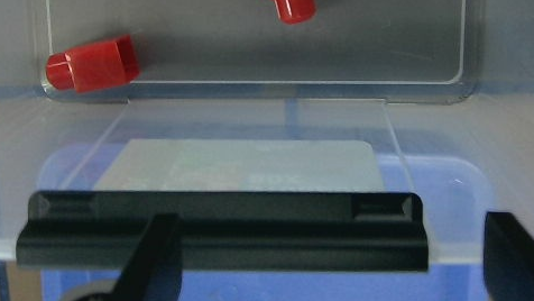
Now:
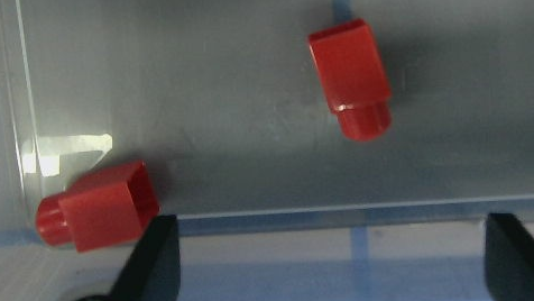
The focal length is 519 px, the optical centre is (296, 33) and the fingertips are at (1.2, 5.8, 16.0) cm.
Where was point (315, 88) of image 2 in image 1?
out of view
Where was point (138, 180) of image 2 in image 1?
[125, 44]
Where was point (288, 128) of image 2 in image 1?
[240, 17]
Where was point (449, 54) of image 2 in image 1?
out of view
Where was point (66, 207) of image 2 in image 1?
[70, 57]
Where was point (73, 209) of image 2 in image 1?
[75, 59]
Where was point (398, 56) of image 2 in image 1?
out of view
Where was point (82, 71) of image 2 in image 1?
out of view
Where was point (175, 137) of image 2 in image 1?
[155, 19]
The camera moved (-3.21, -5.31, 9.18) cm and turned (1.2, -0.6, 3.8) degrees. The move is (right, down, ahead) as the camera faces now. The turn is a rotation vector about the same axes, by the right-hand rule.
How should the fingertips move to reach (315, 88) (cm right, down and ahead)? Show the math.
Same point in image 1: out of view, so can't triangulate
Depth by eye ≈ 28.7 cm
Right of the camera = (x - centre x) · depth / focal length = (315 - 296) · 28.7 / 519 = 1.1 cm
Down from the camera = (y - centre y) · depth / focal length = (88 - 33) · 28.7 / 519 = 3.0 cm
Offset = (right, down, depth) - fingertips = (1.1, 3.0, 28.7) - (1.2, 5.8, 16.0) = (-0.1, -2.8, 12.7) cm
If I closed now, would that point be between the fingertips? no
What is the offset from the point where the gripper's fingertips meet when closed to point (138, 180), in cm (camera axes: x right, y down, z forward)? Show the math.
Same point in image 1: (125, 44)
Lens distortion: small
Without the rotation = (125, 44) rotated by (-1.2, 0.6, -3.8) degrees = (132, 66)
Parallax in y = 66 - 180 = -114 px
Pixels from centre = 66 - 33 = 33 px
Depth = (focal length · move down - pixels from centre · move ahead) / parallax = (519 · (-5.31) - 33 · 9.18) / (-114) = (-2755.89 - 302.94) / (-114) = -3058.83 / (-114) = 26.8 cm
Right of the camera = (x - centre x) · depth / focal length = (138 - 296) · 26.8 / 519 = -8.2 cm
Down from the camera = (y - centre y) · depth / focal length = (180 - 33) · 26.8 / 519 = 7.6 cm
Offset = (right, down, depth) - fingertips = (-8.2, 7.6, 26.8) - (1.2, 5.8, 16.0) = (-9.4, 1.8, 10.8) cm
If I closed now, would that point be between the fingertips? no
